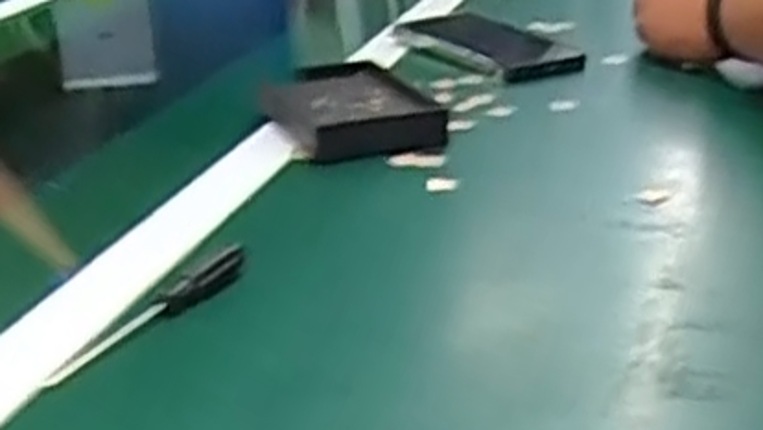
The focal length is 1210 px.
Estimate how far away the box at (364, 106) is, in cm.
79.2
